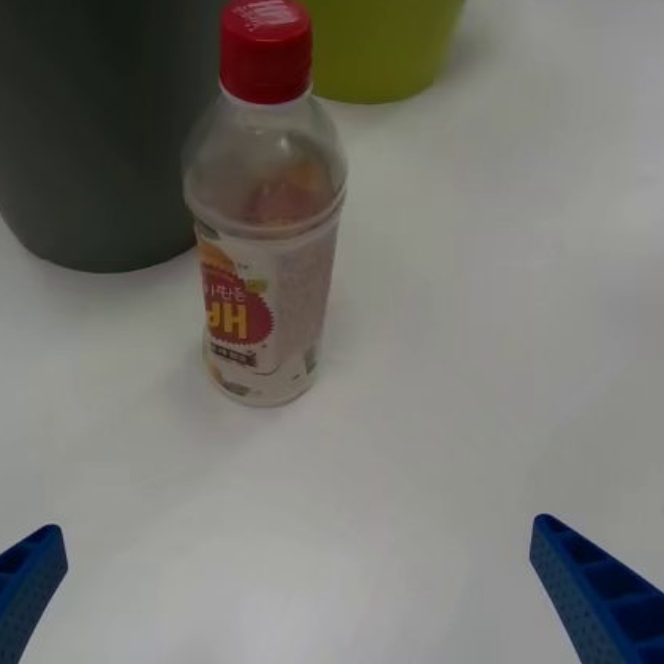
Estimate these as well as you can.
Q1. the bottle how wide
Measure in cm. Round it. Tell me briefly.
A1. About 6cm.

